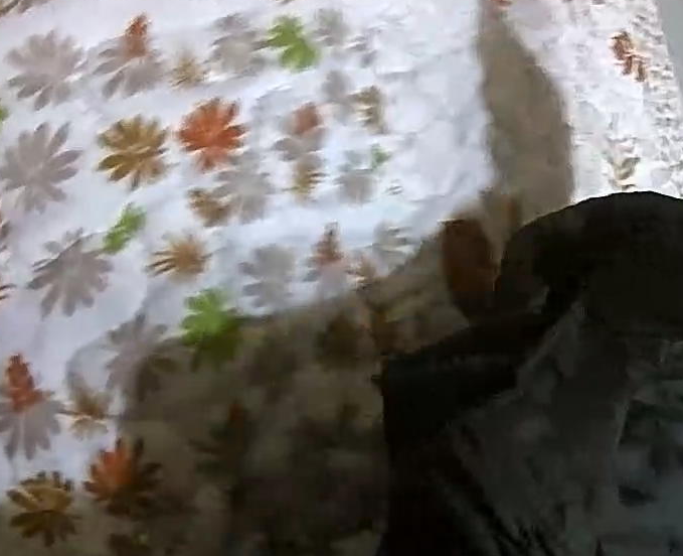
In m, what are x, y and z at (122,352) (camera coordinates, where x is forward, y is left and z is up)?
(0.108, 0.040, -0.012)

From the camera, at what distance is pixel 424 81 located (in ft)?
0.592

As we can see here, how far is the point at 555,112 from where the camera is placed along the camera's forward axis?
27.5 cm

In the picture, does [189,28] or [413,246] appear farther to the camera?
[413,246]

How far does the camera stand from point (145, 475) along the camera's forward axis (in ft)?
0.352

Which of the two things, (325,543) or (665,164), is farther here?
(665,164)

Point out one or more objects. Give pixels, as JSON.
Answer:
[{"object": "black pants", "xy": [544, 533]}]

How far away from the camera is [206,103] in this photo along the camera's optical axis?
12.3 cm

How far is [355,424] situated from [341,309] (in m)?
0.027

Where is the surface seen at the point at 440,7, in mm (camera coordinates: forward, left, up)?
(194, -28, 92)

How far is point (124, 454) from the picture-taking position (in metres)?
0.105

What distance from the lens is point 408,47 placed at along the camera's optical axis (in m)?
0.175

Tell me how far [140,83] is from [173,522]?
0.272 ft

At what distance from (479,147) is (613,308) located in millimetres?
77

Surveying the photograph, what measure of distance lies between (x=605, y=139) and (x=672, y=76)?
37.9 centimetres

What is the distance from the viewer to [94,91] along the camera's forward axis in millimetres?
108

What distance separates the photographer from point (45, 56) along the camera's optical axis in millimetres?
102

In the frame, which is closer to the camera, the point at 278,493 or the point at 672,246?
the point at 278,493
